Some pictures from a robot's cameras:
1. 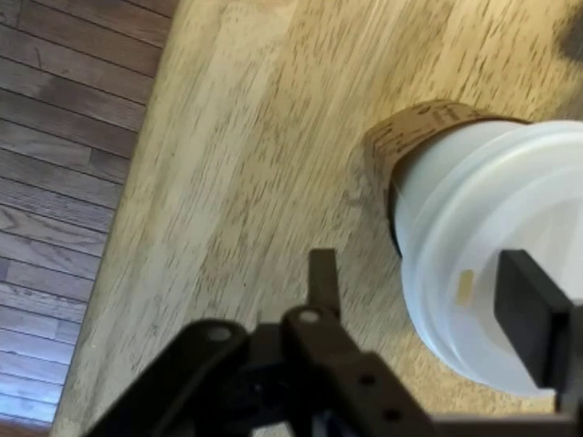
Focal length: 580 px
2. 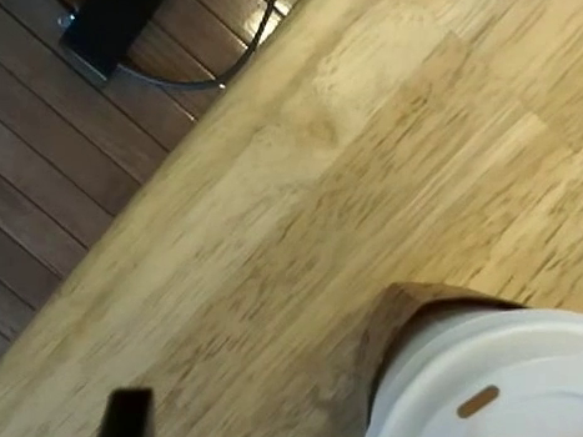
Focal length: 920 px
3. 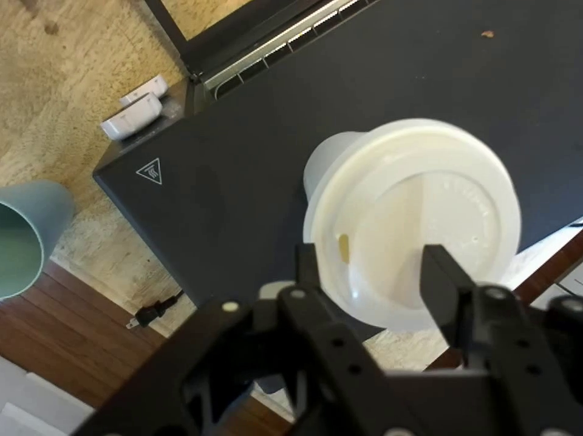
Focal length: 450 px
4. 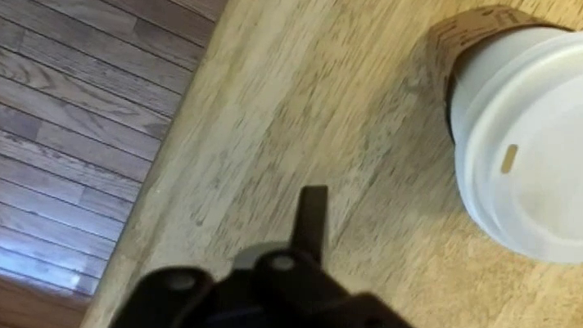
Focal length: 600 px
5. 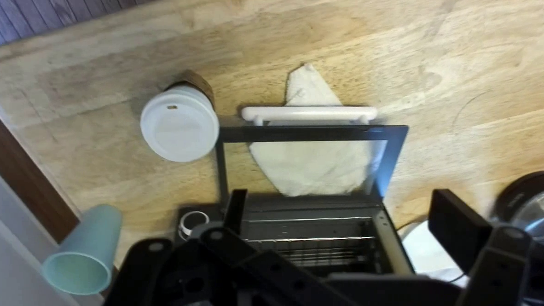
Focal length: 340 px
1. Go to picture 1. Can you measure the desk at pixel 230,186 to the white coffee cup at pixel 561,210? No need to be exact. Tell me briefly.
Estimated: 154 millimetres.
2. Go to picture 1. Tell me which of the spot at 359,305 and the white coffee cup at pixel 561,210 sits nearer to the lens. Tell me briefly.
Closer: the white coffee cup at pixel 561,210
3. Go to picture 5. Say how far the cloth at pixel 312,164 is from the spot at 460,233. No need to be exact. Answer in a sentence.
I'd say 418 millimetres.
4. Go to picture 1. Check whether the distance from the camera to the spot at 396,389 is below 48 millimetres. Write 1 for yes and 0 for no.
0
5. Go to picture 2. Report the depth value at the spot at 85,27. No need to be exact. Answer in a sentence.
That's 1169 millimetres.
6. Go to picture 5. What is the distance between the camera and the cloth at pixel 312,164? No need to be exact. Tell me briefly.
549 millimetres or so.
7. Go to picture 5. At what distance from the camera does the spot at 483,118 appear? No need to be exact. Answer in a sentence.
I'd say 563 millimetres.
